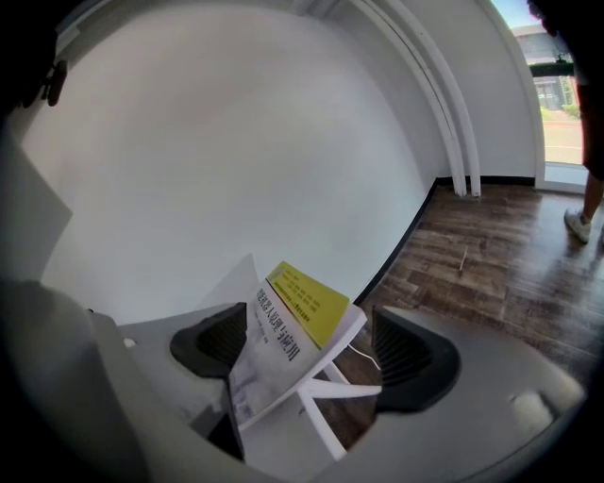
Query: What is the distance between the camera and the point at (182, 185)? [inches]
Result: 15.2
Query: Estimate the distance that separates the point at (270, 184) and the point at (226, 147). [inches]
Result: 8.3
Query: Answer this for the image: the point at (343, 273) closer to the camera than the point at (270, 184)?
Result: no
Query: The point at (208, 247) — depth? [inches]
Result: 18.1
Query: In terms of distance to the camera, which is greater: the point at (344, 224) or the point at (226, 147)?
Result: point at (344, 224)
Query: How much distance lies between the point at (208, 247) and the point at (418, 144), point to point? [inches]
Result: 60.4
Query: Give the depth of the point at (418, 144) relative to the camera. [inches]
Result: 32.6
